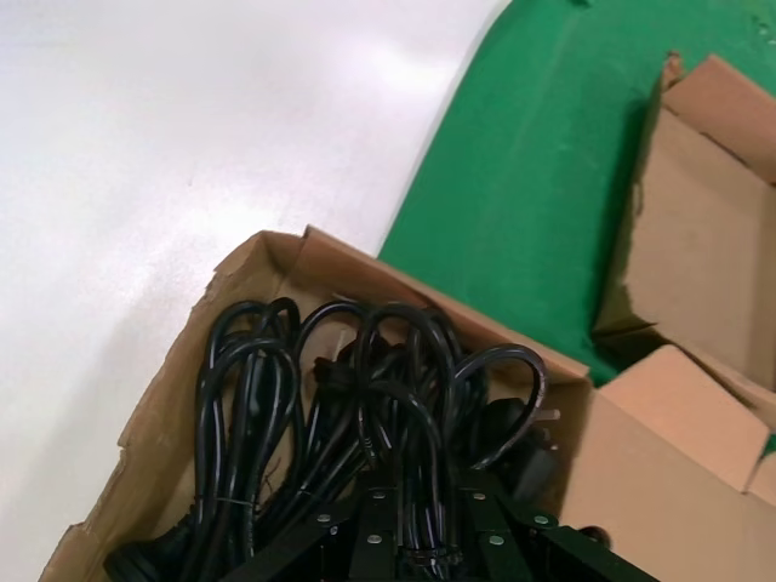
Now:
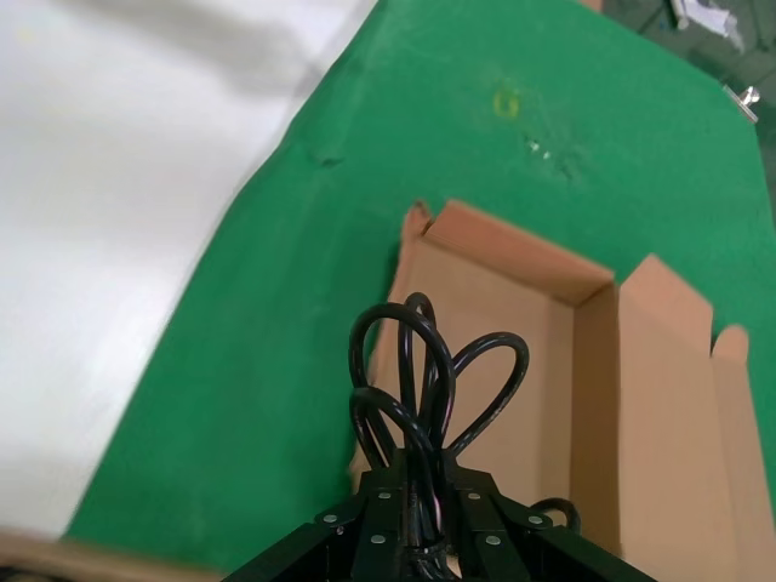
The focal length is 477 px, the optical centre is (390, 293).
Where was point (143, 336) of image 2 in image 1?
[418, 137]
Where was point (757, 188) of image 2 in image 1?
out of view
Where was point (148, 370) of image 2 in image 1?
[424, 167]
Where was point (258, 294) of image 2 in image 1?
[516, 119]
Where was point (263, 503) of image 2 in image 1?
[521, 307]
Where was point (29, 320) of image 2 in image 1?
[325, 101]
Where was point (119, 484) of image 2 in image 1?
[405, 261]
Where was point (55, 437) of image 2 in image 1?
[350, 208]
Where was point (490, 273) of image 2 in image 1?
[715, 148]
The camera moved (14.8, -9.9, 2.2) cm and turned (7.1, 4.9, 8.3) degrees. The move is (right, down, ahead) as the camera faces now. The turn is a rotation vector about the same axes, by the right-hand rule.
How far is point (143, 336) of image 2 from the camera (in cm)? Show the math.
Match in image 1: (418, 137)
Lens distortion: small
With the camera's turn undone = (418, 137) rotated by (-7.1, -4.9, -8.3) degrees = (359, 201)
Disparity in x = 359 - 143 = 216 px
Pixels from centre = 359 - 390 = -31 px
Depth = (focal length × move right - pixels from centre × move ahead) / disparity = (477 × 14.8 - (-31) × 2.2) / 216 = (7059.6 - (-68.2)) / 216 = 7127.8 / 216 = 33.0 cm
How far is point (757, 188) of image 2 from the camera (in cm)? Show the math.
Match in image 1: out of view, so can't triangulate
Depth by eye ≈ 69.2 cm
